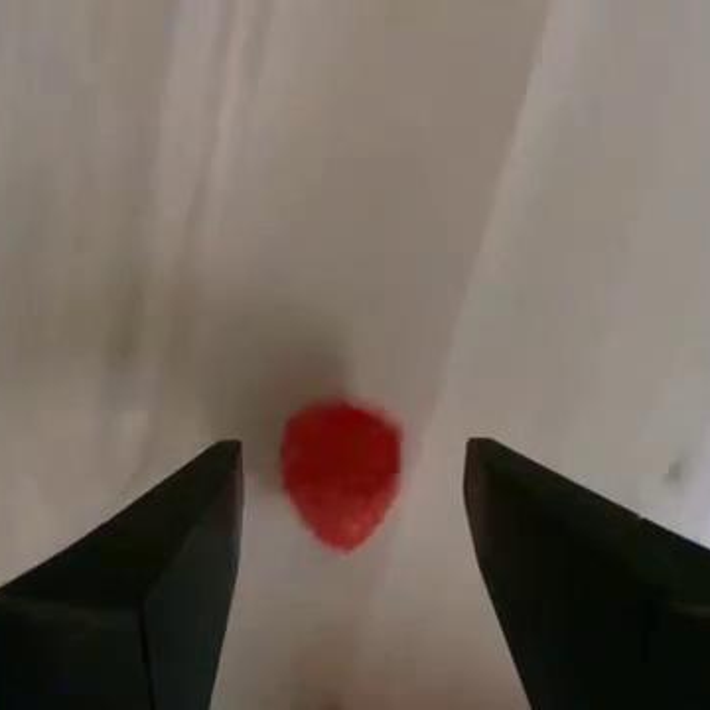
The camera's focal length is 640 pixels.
Where do I need to move, side to side and up and down, to be pointing at the small red bumpy toy berry near x=340, y=440? 0.4 centimeters to the left and 0.2 centimeters up
Looking at this photo, what's the depth of the small red bumpy toy berry near x=340, y=440? 11.4 centimeters
